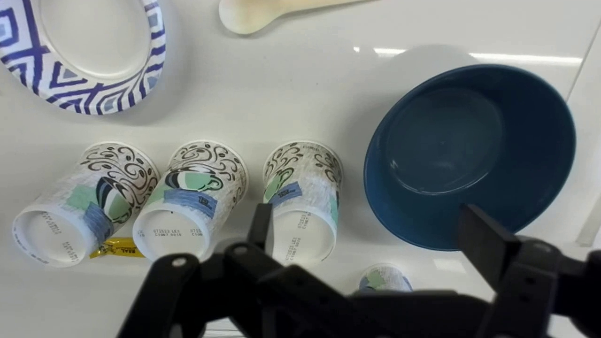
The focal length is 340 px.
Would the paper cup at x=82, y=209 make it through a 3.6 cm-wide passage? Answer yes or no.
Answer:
no
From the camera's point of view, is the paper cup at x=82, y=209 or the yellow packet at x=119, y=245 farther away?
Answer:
the yellow packet
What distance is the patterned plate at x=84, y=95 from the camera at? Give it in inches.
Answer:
12.6 in
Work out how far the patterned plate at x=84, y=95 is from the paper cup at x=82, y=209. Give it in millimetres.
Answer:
108 mm
